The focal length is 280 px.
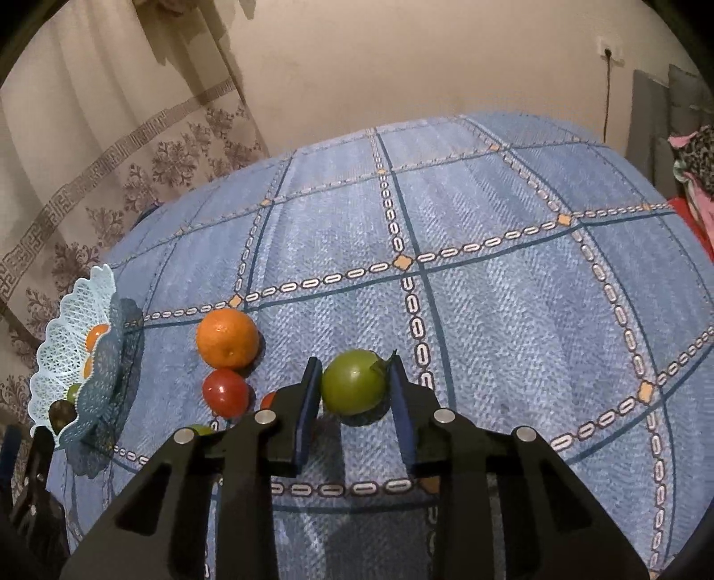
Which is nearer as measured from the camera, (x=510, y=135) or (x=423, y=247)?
(x=423, y=247)

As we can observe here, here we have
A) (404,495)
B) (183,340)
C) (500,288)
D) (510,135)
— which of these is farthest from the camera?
(510,135)

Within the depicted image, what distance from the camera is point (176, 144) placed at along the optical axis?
19.47 inches

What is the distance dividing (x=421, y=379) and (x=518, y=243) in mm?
110

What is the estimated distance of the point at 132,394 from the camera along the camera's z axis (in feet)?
0.534

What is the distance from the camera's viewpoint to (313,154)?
340 mm

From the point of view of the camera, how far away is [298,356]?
0.157 meters

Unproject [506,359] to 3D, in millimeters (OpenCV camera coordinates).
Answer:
(77, 33, 122)

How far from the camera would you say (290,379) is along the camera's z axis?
0.148m

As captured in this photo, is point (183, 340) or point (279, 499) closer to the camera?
point (279, 499)

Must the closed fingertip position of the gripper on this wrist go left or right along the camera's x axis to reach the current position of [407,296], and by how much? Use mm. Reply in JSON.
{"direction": "right", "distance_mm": 30}

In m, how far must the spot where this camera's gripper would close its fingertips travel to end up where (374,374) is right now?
0.023

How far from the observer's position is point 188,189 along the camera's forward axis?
0.583 m

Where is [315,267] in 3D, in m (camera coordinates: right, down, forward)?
(-0.028, -0.019, 0.195)

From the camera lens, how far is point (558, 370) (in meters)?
0.107

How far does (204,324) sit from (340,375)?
0.092 meters

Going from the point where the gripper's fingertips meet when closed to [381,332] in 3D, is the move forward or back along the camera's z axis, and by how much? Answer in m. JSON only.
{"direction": "forward", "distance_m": 0.023}

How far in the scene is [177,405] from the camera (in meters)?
0.152

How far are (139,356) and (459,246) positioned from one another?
0.277 m

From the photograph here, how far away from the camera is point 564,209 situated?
15.7 cm

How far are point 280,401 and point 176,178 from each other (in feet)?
2.324

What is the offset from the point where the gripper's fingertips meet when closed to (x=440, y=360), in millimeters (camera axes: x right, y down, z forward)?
(43, -3, 3)

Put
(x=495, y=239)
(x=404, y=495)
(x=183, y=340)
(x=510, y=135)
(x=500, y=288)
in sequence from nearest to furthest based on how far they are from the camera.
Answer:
(x=404, y=495)
(x=500, y=288)
(x=495, y=239)
(x=183, y=340)
(x=510, y=135)

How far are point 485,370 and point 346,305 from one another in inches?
3.54

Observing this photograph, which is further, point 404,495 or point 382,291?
point 382,291

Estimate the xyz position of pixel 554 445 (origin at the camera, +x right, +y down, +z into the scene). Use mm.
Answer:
(93, 71, 87)

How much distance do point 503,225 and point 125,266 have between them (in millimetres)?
461
